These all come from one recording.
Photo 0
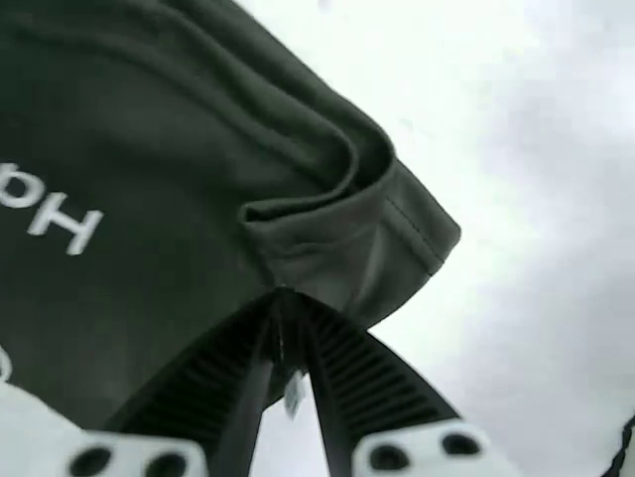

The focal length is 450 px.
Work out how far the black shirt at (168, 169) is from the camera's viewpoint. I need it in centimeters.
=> 15.7
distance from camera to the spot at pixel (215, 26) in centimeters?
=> 13.9
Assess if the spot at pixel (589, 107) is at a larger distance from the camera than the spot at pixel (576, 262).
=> no
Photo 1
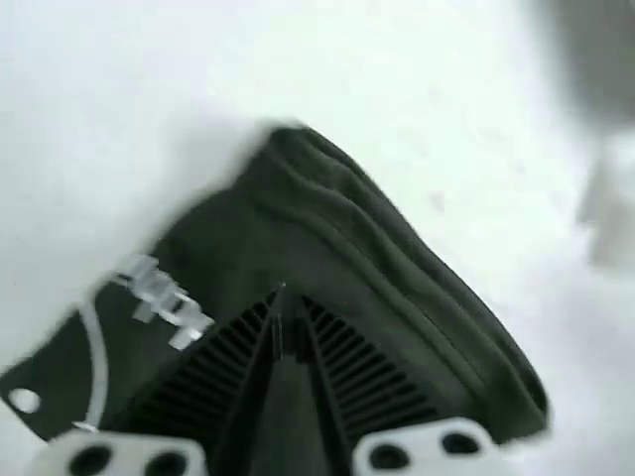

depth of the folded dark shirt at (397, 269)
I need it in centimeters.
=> 19.2
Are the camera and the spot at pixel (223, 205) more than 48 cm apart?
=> no
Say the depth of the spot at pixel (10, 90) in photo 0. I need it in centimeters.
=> 14.5
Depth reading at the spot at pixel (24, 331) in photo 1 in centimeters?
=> 20.7
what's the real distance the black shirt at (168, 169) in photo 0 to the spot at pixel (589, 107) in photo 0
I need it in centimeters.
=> 14.7
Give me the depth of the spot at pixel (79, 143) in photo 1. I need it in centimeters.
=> 19.3
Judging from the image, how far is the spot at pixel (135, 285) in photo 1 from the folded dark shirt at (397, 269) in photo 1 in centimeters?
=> 11.4
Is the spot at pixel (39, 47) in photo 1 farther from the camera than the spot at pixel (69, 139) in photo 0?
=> yes
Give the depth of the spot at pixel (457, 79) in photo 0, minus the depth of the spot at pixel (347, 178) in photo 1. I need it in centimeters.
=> -3.9
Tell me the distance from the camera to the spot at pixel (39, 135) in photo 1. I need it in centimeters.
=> 19.3
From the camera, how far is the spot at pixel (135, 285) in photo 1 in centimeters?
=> 19.7
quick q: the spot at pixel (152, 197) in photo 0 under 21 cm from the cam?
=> yes
